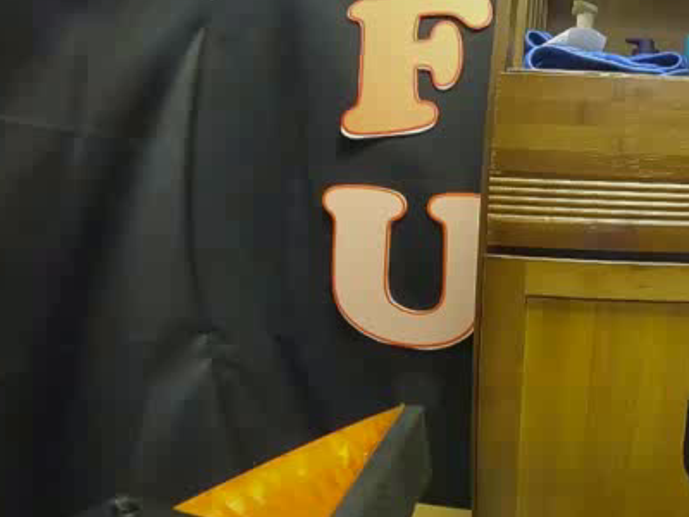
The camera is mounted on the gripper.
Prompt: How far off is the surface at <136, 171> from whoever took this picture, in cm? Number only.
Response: 96.5

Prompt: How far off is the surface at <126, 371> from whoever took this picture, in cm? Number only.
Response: 93.5

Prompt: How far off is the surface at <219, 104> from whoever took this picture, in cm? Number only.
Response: 106.8

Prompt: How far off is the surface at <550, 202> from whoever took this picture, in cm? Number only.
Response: 37.6

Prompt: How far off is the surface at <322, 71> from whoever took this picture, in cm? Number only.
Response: 100.8

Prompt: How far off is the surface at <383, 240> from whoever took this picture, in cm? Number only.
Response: 95.6

